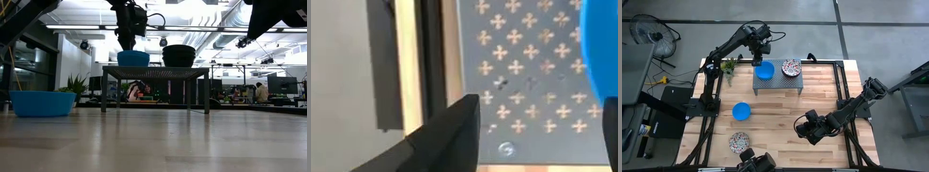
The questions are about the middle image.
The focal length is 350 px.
(1) Depth order question: does the spot at (421,107) come after the spot at (529,31) going away from the camera? Return JSON.
Solution: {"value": true}
(2) The spot at (606,109): less than 150 mm from camera? Return JSON.
Solution: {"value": true}
(3) Need to know the nearer one: the spot at (342,74) or the spot at (398,125). Return JSON.
Solution: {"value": "spot at (398,125)"}
(4) The spot at (412,108) is less than 200 mm from camera, true? Return JSON.
Solution: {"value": false}
(5) Please verify whether the lens is less than 300 mm from the spot at (564,120). Return JSON.
Solution: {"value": true}
(6) Tell me the distance between the spot at (606,109) and the spot at (421,107). Give it in millimetres. Return JSON.
Solution: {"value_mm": 249}
